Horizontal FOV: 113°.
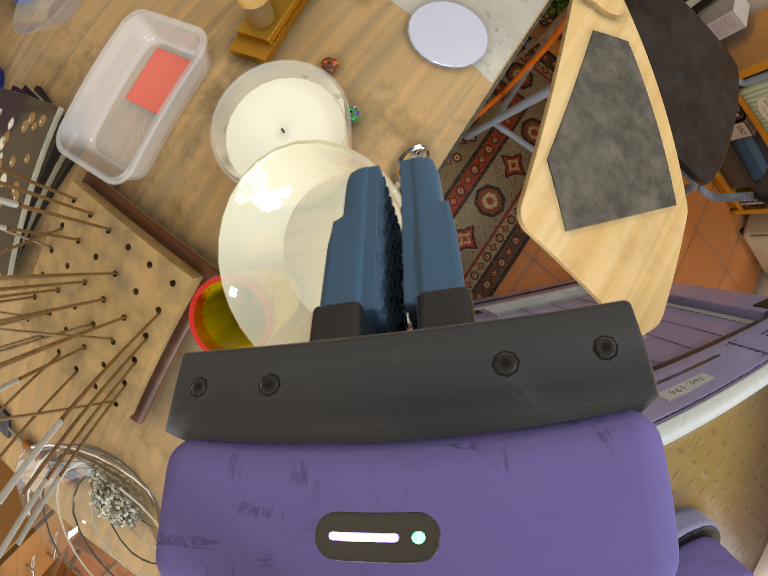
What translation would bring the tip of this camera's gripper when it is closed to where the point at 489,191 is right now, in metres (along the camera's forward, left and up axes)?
(1.076, -0.336, 0.286)

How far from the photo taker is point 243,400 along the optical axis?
0.228ft

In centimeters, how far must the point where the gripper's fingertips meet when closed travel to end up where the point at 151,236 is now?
31.3

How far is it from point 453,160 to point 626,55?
2.767ft

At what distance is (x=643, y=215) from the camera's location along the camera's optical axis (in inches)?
14.92

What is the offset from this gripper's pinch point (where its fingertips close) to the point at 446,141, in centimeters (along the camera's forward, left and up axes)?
(24.3, -5.7, 12.1)

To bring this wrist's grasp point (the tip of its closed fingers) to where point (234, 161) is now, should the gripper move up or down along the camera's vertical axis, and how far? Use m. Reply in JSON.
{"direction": "up", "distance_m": 0.076}

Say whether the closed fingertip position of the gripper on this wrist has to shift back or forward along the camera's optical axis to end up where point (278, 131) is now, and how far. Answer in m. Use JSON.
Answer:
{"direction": "forward", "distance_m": 0.161}

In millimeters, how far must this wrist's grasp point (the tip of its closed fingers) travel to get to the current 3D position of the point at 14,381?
287

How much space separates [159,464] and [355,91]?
48.1cm

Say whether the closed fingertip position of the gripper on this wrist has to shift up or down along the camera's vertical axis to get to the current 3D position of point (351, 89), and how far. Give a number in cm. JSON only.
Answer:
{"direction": "up", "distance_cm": 17.4}

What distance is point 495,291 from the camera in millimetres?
1238

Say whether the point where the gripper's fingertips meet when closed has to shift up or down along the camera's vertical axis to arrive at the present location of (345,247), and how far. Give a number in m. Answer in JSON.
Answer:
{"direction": "down", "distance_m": 0.018}

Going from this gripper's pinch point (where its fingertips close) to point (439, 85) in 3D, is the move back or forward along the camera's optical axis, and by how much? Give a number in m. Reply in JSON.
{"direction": "forward", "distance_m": 0.237}

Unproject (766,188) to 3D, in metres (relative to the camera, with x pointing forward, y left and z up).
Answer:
(0.467, -0.730, 0.190)

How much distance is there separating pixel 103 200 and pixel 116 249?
2.46 inches

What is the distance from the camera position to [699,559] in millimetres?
232

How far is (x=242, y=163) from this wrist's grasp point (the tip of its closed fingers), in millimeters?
215

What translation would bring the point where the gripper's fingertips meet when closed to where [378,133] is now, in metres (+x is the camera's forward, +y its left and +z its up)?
(0.238, 0.012, 0.126)

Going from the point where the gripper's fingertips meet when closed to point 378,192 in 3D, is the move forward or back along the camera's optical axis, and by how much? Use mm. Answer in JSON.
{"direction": "back", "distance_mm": 22}
